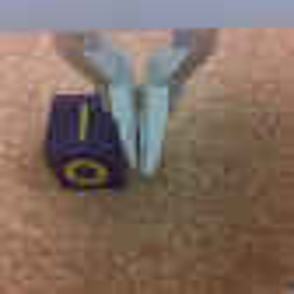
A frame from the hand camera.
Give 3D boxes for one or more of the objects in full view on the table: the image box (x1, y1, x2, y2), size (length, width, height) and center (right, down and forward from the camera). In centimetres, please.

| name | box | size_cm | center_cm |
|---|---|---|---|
| dark purple cube | [46, 94, 126, 189] | [3.6, 3.3, 4.5] | [-2.8, -0.2, 18.2] |

